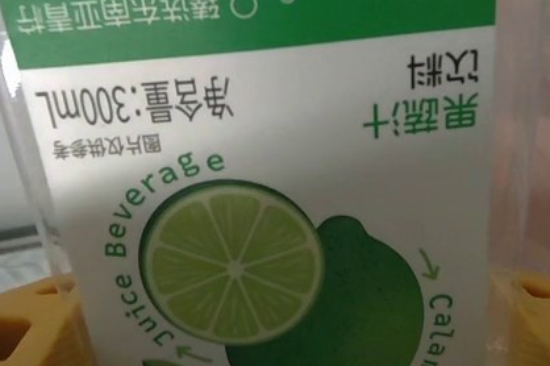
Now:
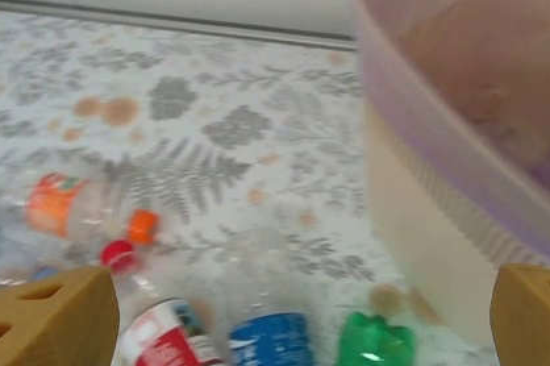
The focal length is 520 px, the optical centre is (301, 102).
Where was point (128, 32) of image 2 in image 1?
hidden
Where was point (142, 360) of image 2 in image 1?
out of view
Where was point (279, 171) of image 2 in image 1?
out of view
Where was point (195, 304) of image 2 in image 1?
out of view
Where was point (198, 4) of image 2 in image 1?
hidden
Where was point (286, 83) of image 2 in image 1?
hidden
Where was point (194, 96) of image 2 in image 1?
hidden
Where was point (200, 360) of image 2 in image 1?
out of view
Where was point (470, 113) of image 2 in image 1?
hidden
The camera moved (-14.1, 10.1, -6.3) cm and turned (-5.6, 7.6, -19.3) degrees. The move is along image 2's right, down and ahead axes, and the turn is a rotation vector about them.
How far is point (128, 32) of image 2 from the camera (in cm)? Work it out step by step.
Match in image 1: hidden, so can't triangulate
Depth ≈ 66.3 cm
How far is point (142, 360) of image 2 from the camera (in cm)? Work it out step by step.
Match in image 1: out of view, so can't triangulate
Depth ≈ 38.8 cm
